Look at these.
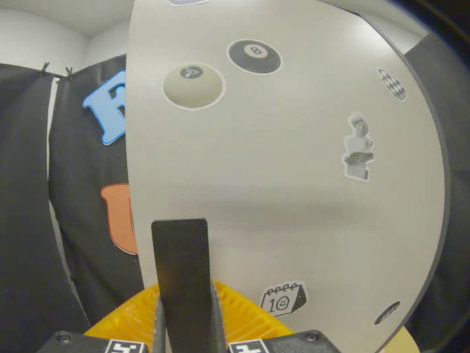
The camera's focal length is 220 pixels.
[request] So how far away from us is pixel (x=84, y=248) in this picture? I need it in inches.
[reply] 30.9 inches
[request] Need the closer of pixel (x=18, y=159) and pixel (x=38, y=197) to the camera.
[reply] Pixel (x=18, y=159)
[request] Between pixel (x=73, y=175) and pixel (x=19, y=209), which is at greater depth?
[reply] Pixel (x=73, y=175)
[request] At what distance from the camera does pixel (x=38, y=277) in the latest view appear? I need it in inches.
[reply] 22.0 inches
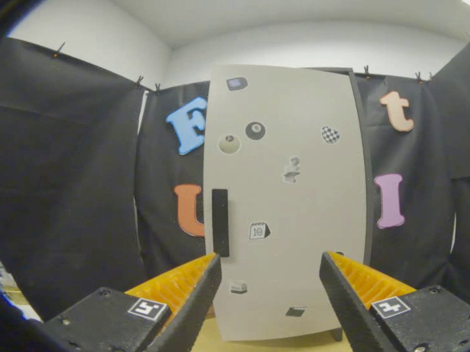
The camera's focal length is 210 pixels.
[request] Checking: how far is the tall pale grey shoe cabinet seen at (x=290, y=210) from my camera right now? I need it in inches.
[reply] 17.6 inches
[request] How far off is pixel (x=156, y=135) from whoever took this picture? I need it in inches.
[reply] 55.0 inches
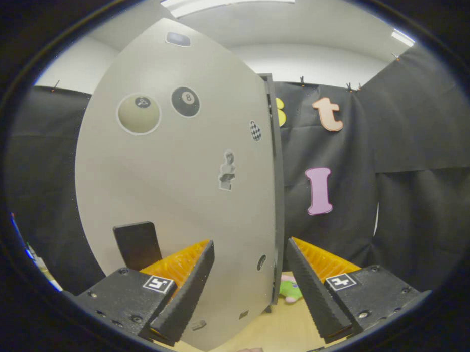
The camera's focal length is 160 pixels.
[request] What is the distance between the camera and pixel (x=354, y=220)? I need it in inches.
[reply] 28.5 inches
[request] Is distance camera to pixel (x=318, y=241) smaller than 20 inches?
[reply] Nope
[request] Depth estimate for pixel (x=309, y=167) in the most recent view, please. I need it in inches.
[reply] 33.6 inches
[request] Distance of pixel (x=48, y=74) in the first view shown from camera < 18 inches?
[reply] Nope
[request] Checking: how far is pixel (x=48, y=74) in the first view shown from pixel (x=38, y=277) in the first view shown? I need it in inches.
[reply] 51.3 inches
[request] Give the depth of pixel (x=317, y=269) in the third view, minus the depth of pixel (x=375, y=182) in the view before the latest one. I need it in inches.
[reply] -29.8 inches
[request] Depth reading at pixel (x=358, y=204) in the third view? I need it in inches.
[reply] 28.6 inches
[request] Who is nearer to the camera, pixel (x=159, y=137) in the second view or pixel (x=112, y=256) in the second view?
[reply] Pixel (x=112, y=256) in the second view
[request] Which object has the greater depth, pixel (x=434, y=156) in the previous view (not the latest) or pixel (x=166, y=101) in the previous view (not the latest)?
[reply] Pixel (x=166, y=101) in the previous view (not the latest)
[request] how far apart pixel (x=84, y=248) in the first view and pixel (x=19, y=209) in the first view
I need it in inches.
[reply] 15.7 inches
